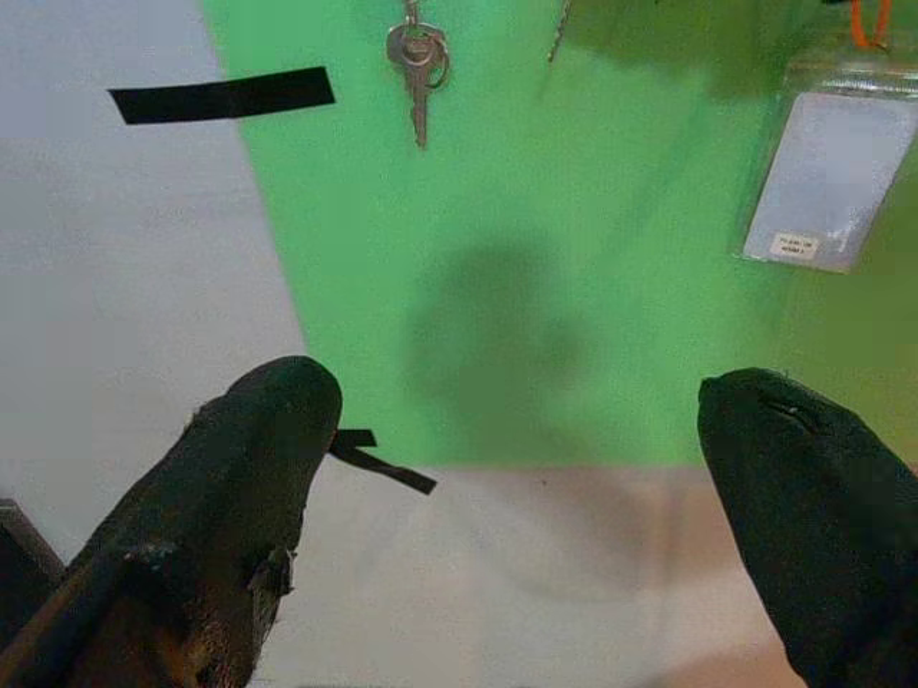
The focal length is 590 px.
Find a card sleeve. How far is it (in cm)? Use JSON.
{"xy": [829, 174], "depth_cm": 26.2}
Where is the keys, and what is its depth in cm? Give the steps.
Location: (418, 60)
Edges: (403, 77), (448, 62)
Apparent size = √((448 - 403)² + (77 - 62)²) = 47 px
True size ≈ 2.1 cm
Depth = focal length × true size / apparent size = 590 × 2.1 / 47 = 26.4 cm
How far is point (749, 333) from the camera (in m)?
0.32
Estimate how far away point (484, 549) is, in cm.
45.2
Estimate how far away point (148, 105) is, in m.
0.28
